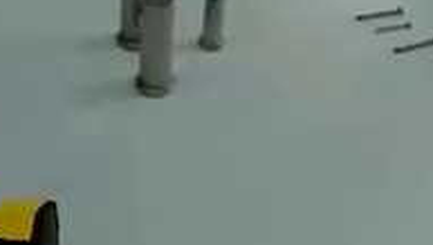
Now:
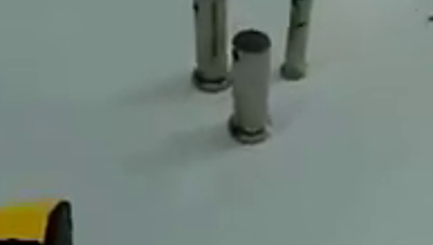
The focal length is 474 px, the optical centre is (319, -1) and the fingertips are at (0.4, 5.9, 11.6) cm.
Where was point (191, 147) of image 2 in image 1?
[98, 93]
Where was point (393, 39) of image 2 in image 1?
[315, 30]
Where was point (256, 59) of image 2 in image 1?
[159, 15]
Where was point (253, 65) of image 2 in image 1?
[157, 21]
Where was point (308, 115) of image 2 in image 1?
[214, 82]
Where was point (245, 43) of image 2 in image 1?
out of view
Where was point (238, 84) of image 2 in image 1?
[145, 40]
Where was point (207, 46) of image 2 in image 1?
[130, 7]
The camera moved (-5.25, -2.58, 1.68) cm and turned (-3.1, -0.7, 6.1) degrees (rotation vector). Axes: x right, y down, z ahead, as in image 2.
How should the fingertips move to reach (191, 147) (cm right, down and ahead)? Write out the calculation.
Match in image 1: (98, 93)
Lens distortion: too large to triangulate
Depth ≈ 25.0 cm
Right of the camera ≈ -7.2 cm
Down from the camera ≈ 8.3 cm
From the fingertips = (right, down, depth) − fingertips = (-7.2, 8.3, 25.0) − (0.4, 5.9, 11.6) = (-7.6, 2.4, 13.4) cm
Would the fingertips close on that exact spot? no
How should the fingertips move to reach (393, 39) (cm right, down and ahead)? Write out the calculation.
Match in image 1: (315, 30)
Lens distortion: small
With the camera's turn undone = (315, 30) rotated by (3.1, 0.7, -6.1) degrees = (323, 4)
Shift in x = 323 − 393 = -70 px
Pixels from centre = 323 − 319 = 4 px
Depth = (focal length × move right − pixels from centre × move ahead) ÷ shift = (474 × (-5.25) − 4 × 1.68) ÷ (-70) = (-2488.5 − 6.72) ÷ (-70) = -2495.22 ÷ (-70) = 35.6 cm
Right of the camera = (x − centre x) × depth ÷ focal length = (393 − 319) × 35.6 ÷ 474 = 5.6 cm
Down from the camera = (y − centre y) × depth ÷ focal length = (39 − (-1)) × 35.6 ÷ 474 = 3.0 cm
From the fingertips = (right, down, depth) − fingertips = (5.6, 3.0, 35.6) − (0.4, 5.9, 11.6) = (5.2, -2.9, 24.0) cm
Would the fingertips close on that exact spot? no
